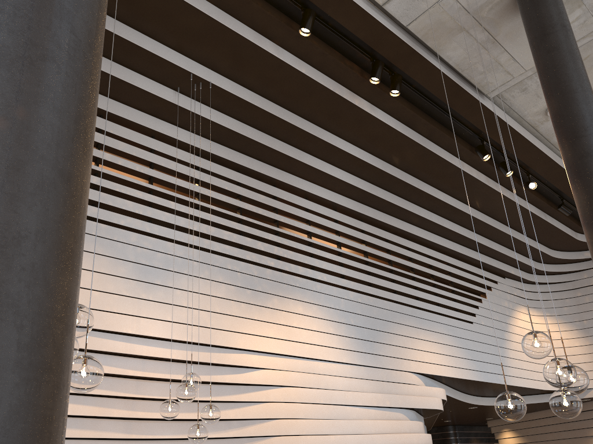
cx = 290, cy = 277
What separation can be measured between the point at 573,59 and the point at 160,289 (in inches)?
173

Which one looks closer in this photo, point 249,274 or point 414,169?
point 249,274

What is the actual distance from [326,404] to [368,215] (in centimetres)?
309

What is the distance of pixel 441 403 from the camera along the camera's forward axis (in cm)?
769

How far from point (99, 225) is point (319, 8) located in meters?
3.17

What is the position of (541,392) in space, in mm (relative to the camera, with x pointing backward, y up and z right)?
(-10800, -2439, 5313)

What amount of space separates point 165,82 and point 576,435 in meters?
11.9

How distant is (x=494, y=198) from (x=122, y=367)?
6.78 metres

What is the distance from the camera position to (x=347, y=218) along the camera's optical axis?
7721 millimetres

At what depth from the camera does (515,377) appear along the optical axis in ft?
32.2

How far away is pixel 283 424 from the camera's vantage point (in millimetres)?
5649

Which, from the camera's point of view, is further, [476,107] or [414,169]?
[414,169]

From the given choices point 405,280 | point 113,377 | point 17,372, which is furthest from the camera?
point 405,280

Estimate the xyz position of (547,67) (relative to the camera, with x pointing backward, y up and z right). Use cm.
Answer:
(-471, 193, 237)

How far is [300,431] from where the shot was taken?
5.72 meters

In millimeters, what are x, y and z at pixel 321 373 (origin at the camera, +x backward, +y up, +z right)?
(-6272, -1189, 375)

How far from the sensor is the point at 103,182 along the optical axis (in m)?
5.03

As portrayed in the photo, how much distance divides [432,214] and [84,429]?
251 inches

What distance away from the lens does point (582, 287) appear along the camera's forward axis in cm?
1127

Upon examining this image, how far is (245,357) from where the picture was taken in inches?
220

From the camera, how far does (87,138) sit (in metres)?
1.01

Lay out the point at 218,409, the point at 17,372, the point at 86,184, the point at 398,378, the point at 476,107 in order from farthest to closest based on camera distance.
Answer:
the point at 398,378, the point at 476,107, the point at 218,409, the point at 86,184, the point at 17,372

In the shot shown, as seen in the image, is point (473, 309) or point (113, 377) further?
point (473, 309)
